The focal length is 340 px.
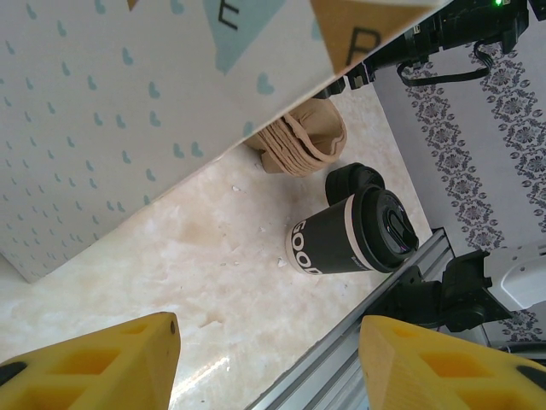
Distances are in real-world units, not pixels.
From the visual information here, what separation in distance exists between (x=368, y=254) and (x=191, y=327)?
0.171 metres

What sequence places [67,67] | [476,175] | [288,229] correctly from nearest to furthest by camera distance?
[67,67]
[288,229]
[476,175]

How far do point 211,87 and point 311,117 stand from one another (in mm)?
356

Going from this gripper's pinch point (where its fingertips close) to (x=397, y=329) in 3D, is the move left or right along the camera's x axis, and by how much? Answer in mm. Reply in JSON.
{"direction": "right", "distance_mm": 31}

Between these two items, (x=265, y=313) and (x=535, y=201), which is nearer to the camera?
(x=265, y=313)

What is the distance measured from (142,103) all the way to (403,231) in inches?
12.09

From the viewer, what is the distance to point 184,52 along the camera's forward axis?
2.44 inches

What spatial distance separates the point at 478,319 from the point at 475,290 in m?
0.037

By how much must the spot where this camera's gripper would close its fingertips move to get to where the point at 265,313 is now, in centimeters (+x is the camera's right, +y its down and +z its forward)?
(-0.2, 7.5, 25.1)

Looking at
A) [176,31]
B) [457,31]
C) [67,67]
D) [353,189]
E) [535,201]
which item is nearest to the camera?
[176,31]

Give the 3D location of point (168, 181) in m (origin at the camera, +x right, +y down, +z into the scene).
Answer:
(-0.025, -0.007, 0.086)

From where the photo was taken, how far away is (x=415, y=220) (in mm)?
673

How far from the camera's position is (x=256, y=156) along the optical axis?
1.327 feet

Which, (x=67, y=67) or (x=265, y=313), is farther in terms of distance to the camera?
(x=265, y=313)

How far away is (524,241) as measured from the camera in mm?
662

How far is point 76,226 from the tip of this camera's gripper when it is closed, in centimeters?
8.9

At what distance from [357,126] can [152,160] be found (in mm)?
579

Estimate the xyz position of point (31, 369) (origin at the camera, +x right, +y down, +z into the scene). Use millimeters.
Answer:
(-44, 30, 62)

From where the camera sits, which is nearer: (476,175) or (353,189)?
(353,189)

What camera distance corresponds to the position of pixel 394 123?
0.783 m

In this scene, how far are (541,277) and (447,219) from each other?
39.6 centimetres

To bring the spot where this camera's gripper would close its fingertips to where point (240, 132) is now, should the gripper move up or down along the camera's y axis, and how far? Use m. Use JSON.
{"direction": "up", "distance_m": 0.049}

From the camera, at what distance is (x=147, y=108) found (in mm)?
75

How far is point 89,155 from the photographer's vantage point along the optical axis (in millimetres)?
99

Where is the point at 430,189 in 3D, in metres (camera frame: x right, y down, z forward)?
(0.371, -0.042, 0.761)

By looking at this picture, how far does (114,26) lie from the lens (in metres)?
0.067

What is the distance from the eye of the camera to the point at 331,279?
17.07 inches
